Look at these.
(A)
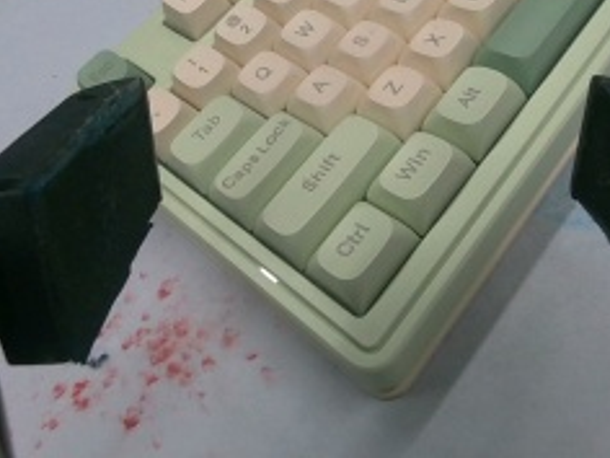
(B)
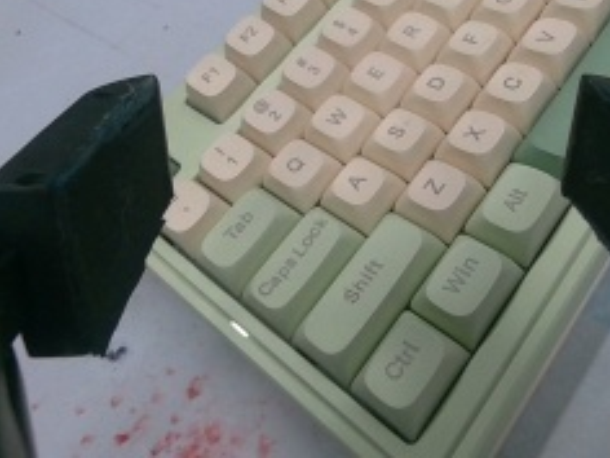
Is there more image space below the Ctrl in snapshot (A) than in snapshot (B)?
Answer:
yes
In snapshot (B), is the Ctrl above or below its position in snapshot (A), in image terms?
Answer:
below
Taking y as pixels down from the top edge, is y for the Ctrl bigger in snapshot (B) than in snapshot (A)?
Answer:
yes
